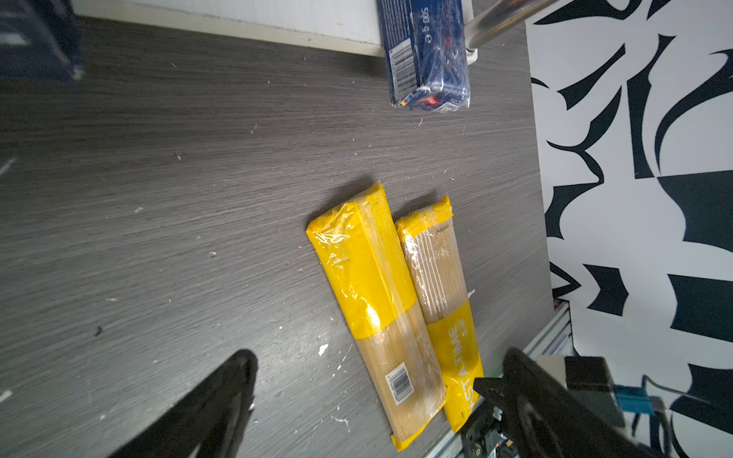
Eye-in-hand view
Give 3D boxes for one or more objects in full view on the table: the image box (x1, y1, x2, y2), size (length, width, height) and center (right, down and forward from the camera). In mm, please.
- yellow pasta package: [307, 183, 446, 451]; [262, 81, 33]; [21, 94, 284] mm

